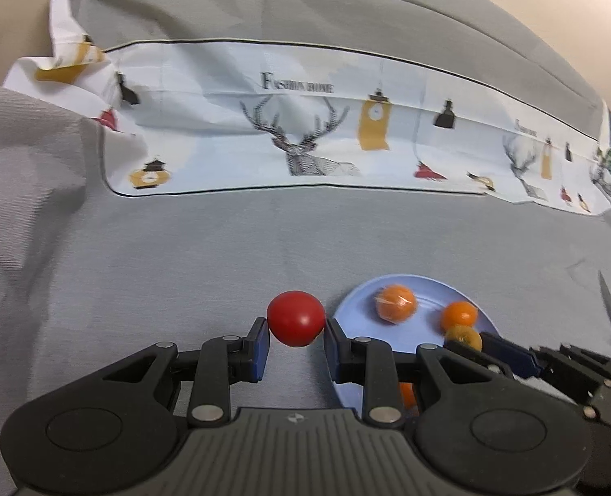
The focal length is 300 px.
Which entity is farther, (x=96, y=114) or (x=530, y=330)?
(x=530, y=330)

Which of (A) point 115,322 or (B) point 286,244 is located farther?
(B) point 286,244

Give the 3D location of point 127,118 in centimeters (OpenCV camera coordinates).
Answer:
(-27.1, -20.0, 37.2)

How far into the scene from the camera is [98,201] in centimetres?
30.3

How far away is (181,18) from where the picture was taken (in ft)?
1.074

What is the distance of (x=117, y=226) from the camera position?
0.302 meters

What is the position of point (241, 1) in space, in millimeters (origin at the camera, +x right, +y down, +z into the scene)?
(-97, -384, 342)

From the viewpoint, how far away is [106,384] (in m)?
0.060

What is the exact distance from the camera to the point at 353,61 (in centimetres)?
44.7

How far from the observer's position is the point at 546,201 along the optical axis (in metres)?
0.629

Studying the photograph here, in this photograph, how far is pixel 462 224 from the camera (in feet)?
1.438

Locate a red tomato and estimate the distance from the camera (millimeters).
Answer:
(295, 318), 140 millimeters

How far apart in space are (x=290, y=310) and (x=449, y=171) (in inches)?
22.06

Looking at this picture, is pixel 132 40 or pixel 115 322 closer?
pixel 115 322

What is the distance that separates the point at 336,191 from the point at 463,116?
1.249 feet

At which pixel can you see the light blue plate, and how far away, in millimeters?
(349,310), 274 millimeters

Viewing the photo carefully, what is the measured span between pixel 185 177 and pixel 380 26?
422 millimetres

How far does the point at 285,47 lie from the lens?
40.6 centimetres

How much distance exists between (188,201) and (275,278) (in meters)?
0.161
